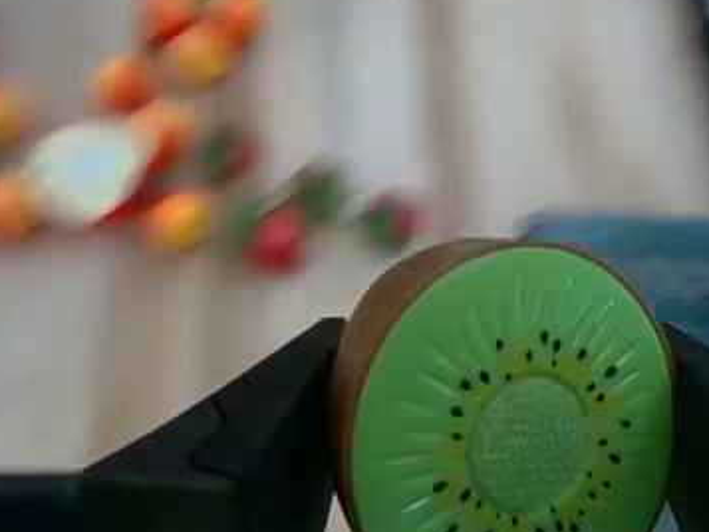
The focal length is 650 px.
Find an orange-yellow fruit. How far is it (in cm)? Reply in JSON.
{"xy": [179, 217], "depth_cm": 32.5}
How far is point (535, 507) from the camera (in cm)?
8.5
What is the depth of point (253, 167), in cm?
37.3
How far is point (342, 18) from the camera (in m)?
0.428
